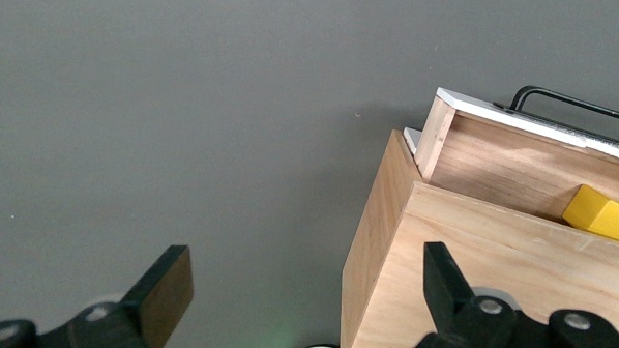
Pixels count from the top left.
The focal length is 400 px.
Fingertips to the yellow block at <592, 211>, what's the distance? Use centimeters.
38.8
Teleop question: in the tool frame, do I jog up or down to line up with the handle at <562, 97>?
up
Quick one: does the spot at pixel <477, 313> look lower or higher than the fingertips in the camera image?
lower
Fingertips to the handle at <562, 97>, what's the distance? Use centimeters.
36.8
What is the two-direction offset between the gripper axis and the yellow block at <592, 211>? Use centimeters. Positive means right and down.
28.5, 6.0
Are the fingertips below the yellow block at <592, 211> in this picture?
yes
